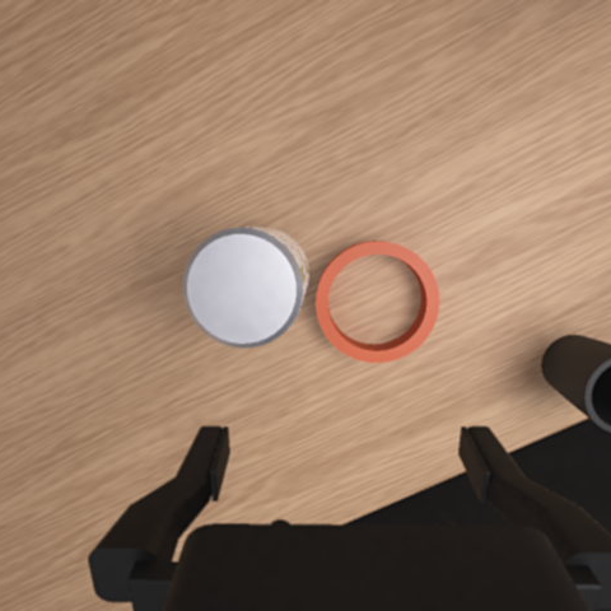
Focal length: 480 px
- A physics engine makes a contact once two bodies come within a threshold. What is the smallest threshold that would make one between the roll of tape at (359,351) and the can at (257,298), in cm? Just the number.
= 0.8
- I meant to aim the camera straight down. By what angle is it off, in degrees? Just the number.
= 9
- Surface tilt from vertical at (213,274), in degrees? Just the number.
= 90
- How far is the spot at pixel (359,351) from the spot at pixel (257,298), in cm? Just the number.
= 12.2
